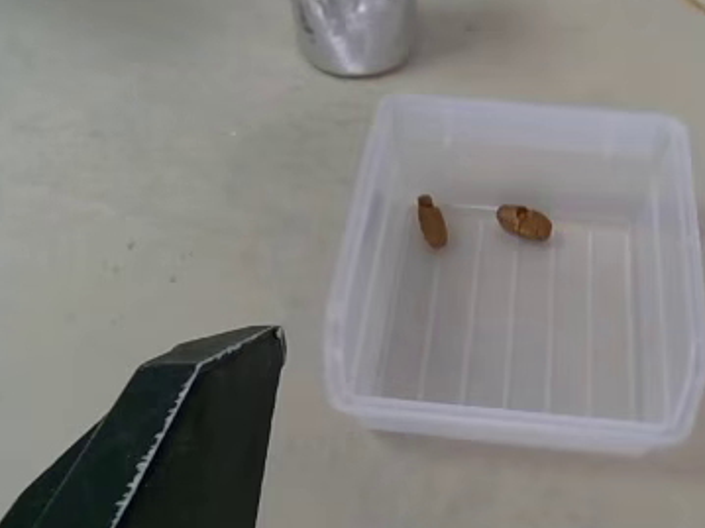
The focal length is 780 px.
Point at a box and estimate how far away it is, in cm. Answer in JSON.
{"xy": [533, 271], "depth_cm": 27.1}
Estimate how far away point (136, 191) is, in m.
0.286
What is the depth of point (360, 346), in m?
0.239
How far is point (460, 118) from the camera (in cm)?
26.4
